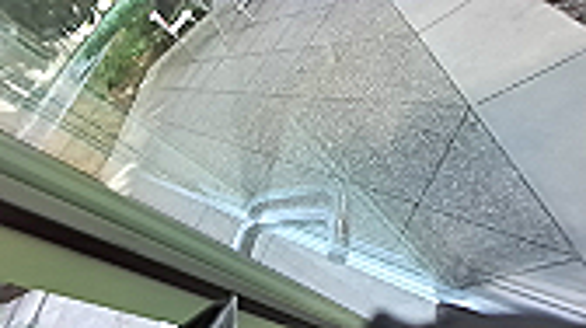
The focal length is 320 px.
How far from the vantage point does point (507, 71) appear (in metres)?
1.21

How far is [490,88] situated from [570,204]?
0.51 m

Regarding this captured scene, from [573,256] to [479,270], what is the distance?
231 millimetres

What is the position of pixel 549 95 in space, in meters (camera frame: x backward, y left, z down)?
(-1.067, -0.873, -0.231)

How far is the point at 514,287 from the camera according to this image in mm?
916

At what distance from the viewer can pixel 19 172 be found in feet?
0.73

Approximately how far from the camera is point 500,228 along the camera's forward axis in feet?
2.94

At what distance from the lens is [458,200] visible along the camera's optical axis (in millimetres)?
952

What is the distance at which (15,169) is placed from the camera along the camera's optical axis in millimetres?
222

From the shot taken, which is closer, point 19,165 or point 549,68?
point 19,165

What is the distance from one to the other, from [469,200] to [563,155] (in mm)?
346

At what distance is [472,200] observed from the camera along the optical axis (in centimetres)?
93.3

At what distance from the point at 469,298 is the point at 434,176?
1.276 ft

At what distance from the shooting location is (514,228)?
0.88 m

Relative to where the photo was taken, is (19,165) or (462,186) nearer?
(19,165)

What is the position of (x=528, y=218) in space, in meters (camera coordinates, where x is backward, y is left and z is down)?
(-0.860, -0.646, 0.149)

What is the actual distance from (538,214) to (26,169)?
1.06 m

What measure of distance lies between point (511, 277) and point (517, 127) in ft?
1.67

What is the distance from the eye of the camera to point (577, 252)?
0.84 metres

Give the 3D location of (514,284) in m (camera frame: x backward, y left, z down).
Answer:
(-0.918, -0.649, 0.353)
